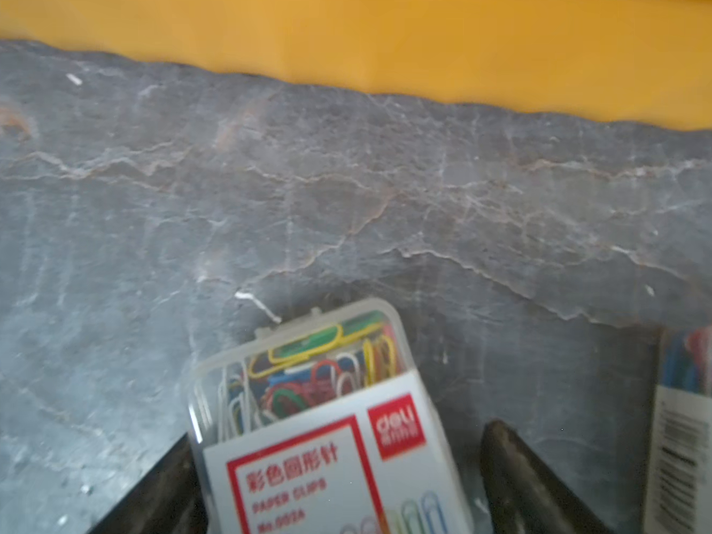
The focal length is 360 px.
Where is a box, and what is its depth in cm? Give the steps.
Position in the image: (326, 466)
Edge pixels: (201, 480), (439, 422)
Apparent size = √((439 − 201)² + (480 − 422)²) = 245 px
Physical size ≈ 5.2 cm
Distance from the camera = focal length × physical size / apparent size = 360 × 5.2 / 245 = 7.6 cm
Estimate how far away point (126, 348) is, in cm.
10.3
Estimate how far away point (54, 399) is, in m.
0.101
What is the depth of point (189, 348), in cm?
10.3
